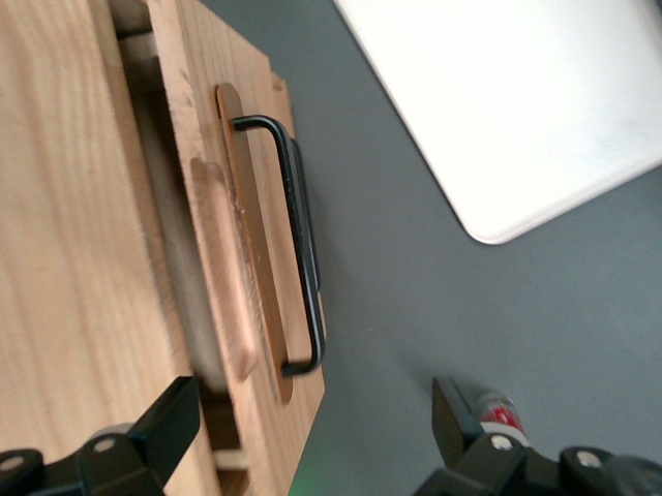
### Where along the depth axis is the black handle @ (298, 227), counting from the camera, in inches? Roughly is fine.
I'd estimate 9 in.

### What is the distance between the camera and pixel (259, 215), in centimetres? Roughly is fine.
Maybe 25 cm.

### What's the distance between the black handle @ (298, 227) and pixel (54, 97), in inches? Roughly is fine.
Roughly 6 in in a straight line.

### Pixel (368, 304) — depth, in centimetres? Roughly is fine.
About 54 cm from the camera.

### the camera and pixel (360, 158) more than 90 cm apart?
nope

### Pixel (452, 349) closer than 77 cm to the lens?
yep

